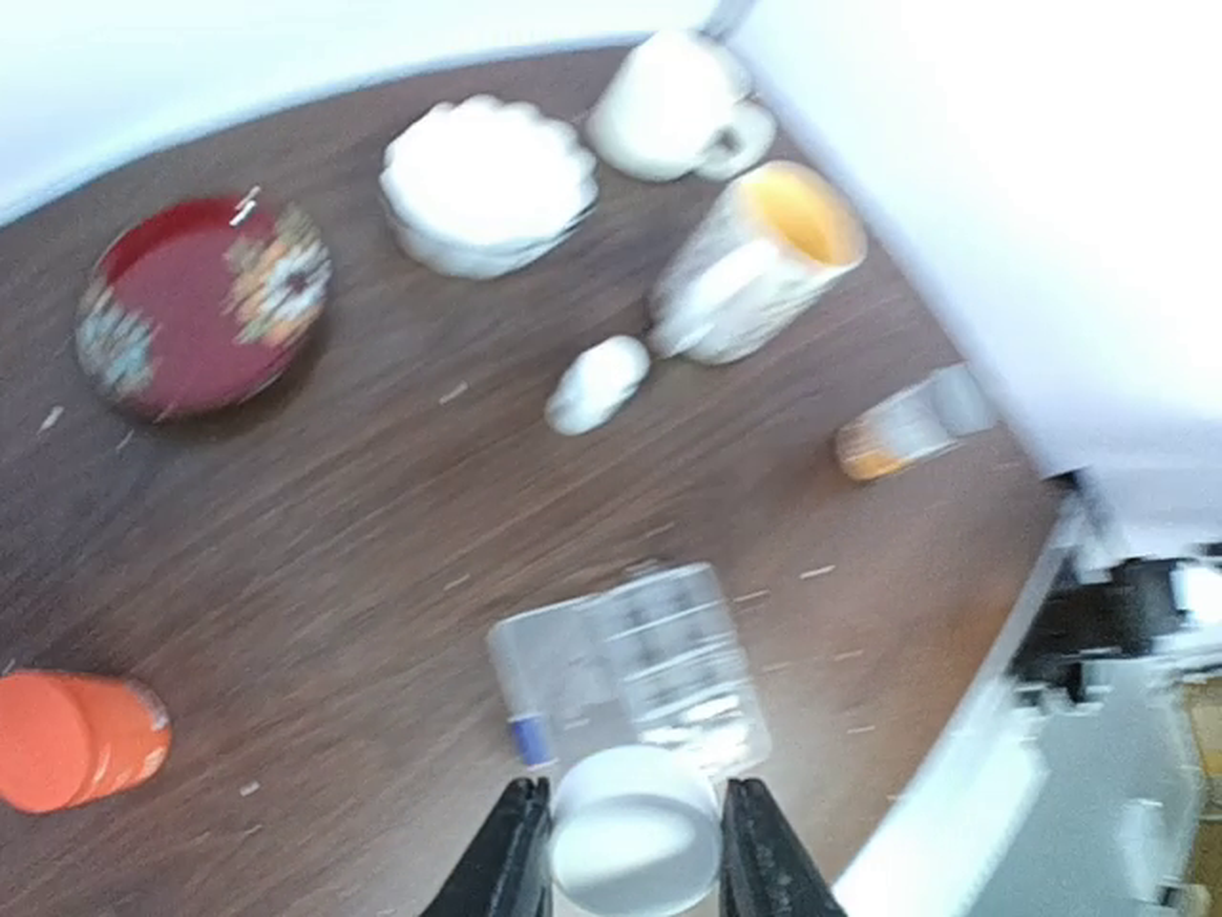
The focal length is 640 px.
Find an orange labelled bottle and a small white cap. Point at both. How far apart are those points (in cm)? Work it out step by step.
Orange labelled bottle: pixel (100, 726), depth ≈ 17.3 cm
Small white cap: pixel (604, 377), depth ≈ 35.0 cm
Gap in the image plane ≈ 23.7 cm
Depth gap = 35.0 - 17.3 = 17.7 cm
Total distance = √(gap in the image plane² + depth gap²) = √(23.7² + 17.7²) = 29.6 cm
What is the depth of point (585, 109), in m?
0.497
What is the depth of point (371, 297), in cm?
36.8
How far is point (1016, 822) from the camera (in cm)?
43.9
